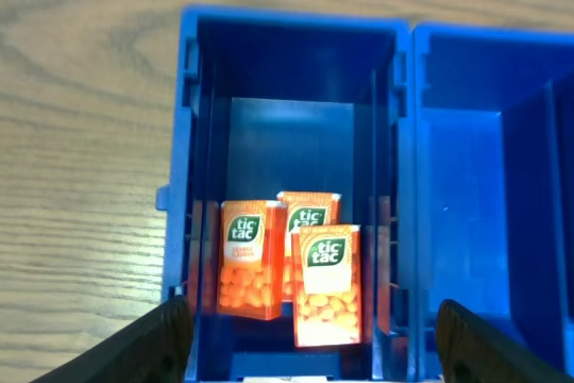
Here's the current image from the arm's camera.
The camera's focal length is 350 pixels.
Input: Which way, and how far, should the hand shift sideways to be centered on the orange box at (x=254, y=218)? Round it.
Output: 3 cm left.
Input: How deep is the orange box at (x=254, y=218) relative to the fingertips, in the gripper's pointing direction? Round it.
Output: Approx. 8 cm.
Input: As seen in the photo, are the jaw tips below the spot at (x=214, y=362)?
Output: No.
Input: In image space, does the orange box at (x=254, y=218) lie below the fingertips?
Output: No.
